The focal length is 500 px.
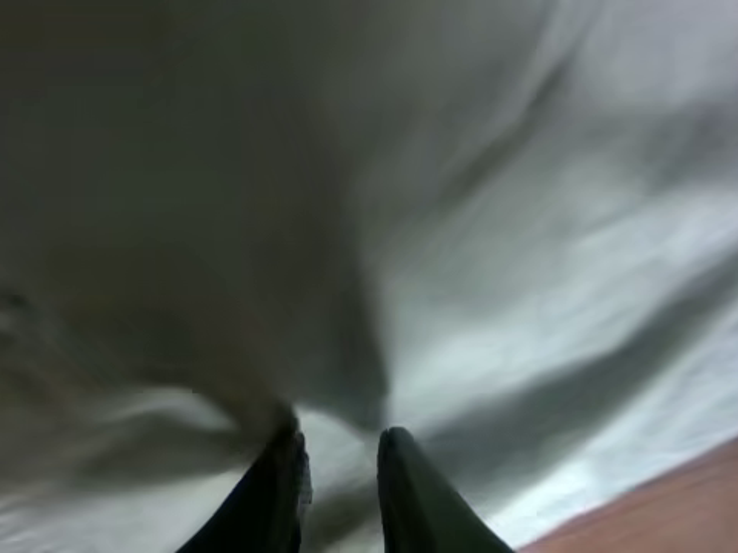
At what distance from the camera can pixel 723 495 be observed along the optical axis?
0.245 meters

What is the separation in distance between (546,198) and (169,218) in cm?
7.6

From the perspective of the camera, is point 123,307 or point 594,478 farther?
point 594,478

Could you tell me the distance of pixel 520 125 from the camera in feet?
0.312

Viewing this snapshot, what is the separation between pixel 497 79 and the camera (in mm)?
88

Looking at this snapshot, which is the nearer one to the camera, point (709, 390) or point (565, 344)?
point (565, 344)

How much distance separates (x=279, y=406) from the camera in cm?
11.4

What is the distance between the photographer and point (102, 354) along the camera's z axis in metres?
0.091

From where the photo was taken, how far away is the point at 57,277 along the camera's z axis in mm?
83

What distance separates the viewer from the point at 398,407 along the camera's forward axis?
0.127m

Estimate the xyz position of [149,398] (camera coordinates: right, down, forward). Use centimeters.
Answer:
(-4.5, 2.5, 10.0)

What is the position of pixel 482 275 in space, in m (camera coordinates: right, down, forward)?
(0.025, 0.000, 0.114)

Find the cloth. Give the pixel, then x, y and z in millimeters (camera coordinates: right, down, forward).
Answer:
[494,231], at (27, -10, 108)

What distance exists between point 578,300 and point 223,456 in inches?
3.76

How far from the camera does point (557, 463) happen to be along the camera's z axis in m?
0.172

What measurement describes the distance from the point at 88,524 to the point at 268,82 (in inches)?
4.16

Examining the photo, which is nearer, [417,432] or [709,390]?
[417,432]

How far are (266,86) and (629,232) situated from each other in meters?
0.092
